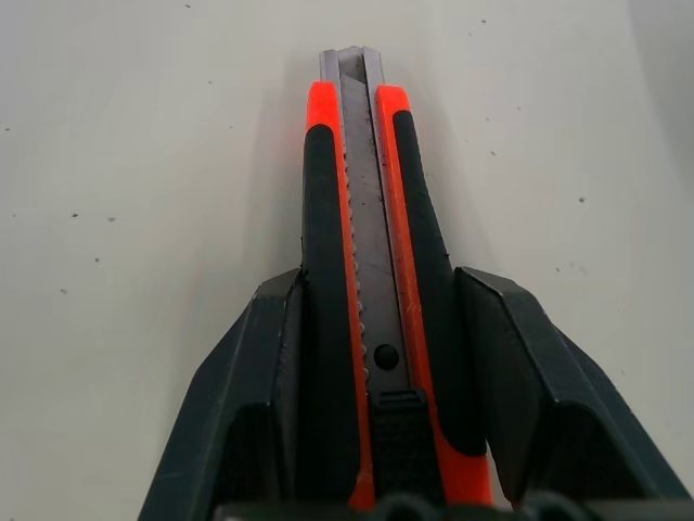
Q1. From this vantage point, how far off is the point at <141, 361>, in inches? Just the number.
A1. 3.7

Q2. Is the point at <162, 335> located more distant from the camera compared to the point at <372, 143>? (yes/no)
A2. No

Q3. Of the two, the point at <523, 300> and the point at <306, 20>, which one is farther back?
A3. point at <306, 20>

Q4. Distance of the point at <425, 211> from the lens, in inches? Just the number.
A4. 4.0

